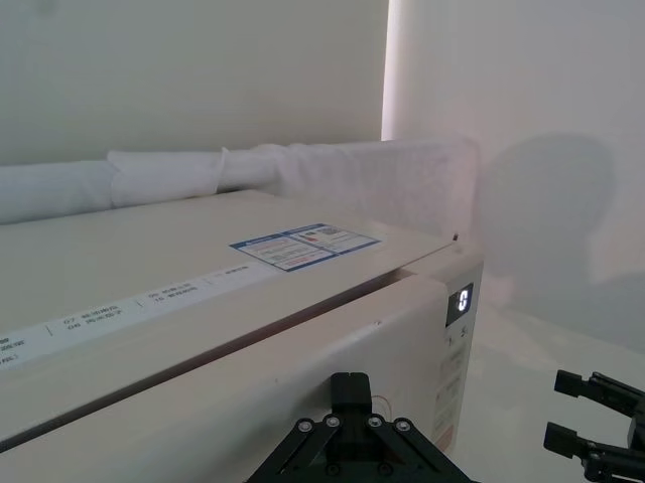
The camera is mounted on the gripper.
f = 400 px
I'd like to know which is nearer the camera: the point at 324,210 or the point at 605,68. the point at 324,210
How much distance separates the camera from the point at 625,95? 27.4 in
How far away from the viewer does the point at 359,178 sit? 24.8 in
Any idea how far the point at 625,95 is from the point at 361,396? 31.8 in
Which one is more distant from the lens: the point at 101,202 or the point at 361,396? the point at 101,202
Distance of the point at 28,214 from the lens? 12.8 in
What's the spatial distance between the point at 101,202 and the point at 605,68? 32.4 in
